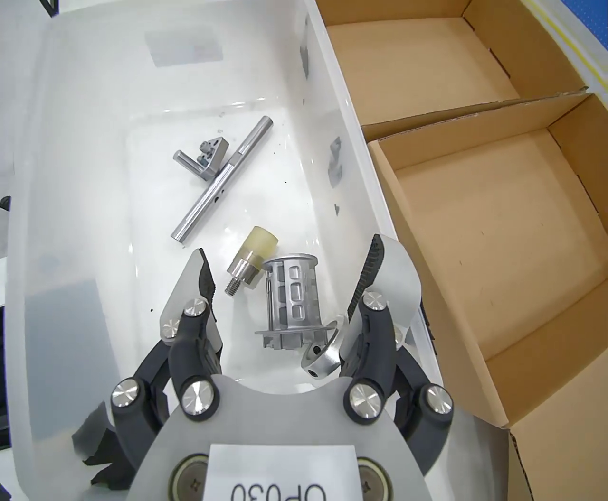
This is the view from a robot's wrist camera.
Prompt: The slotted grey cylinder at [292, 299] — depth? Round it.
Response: 16 cm.

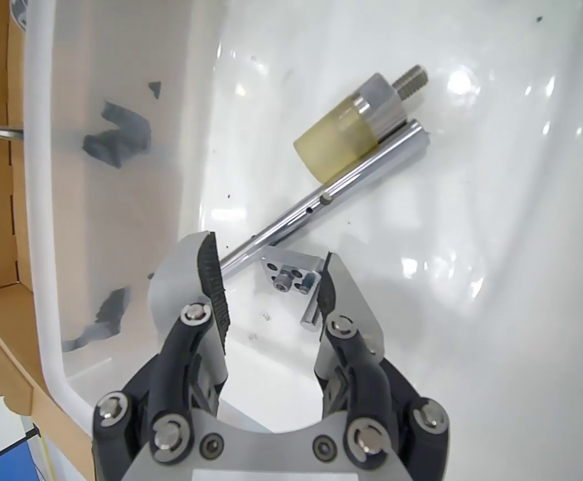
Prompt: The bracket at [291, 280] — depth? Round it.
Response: 15 cm.

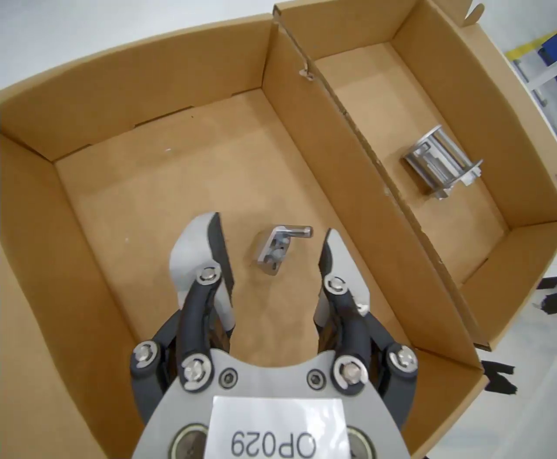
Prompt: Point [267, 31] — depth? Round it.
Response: 16 cm.

